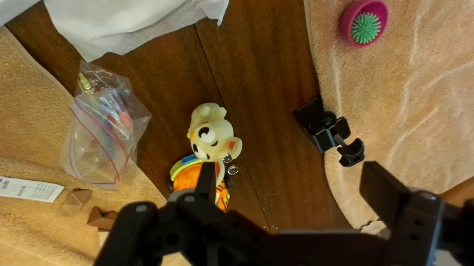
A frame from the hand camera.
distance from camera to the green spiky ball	34.7 centimeters
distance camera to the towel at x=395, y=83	47.2 centimeters
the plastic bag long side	13.0 centimeters
